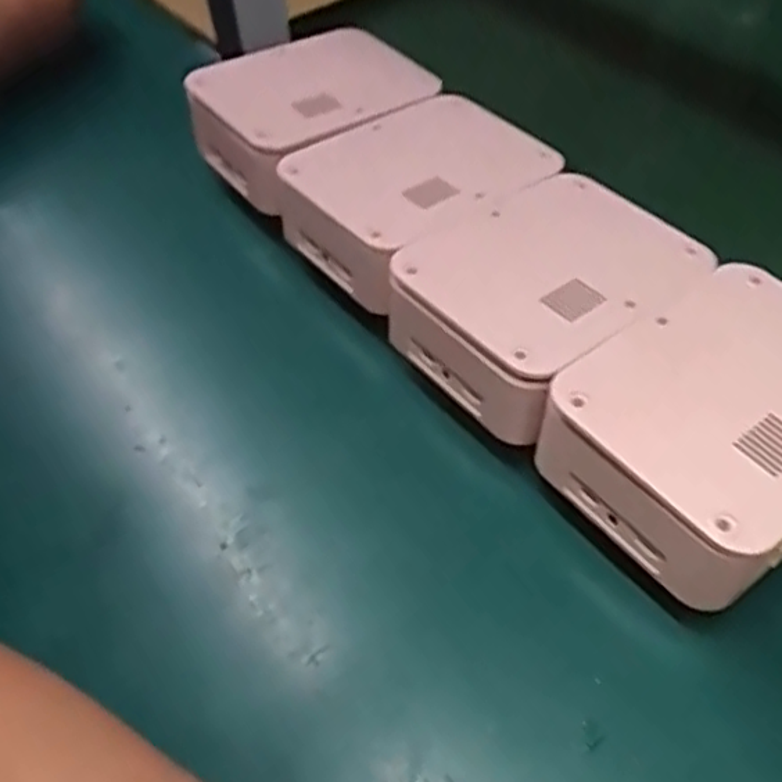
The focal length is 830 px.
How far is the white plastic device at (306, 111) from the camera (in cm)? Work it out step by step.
Edge pixels: (208, 164), (376, 37)
Actual size ~ 12.4 cm
Size in pixels = sqrt((376 - 208)**2 + (164 - 37)**2) = 211 px
Distance = focal length * actual size / size in pixels = 830 * 12.4 / 211 = 48.8 cm
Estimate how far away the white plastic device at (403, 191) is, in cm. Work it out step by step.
Edge pixels: (307, 258), (488, 110)
Actual size ~ 12.3 cm
Size in pixels = sqrt((488 - 307)**2 + (258 - 110)**2) = 234 px
Distance = focal length * actual size / size in pixels = 830 * 12.3 / 234 = 43.6 cm
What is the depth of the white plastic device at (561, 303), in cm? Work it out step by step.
Edge pixels: (434, 384), (624, 198)
Actual size ~ 12.2 cm
Size in pixels = sqrt((624 - 434)**2 + (384 - 198)**2) = 266 px
Distance = focal length * actual size / size in pixels = 830 * 12.2 / 266 = 38.1 cm
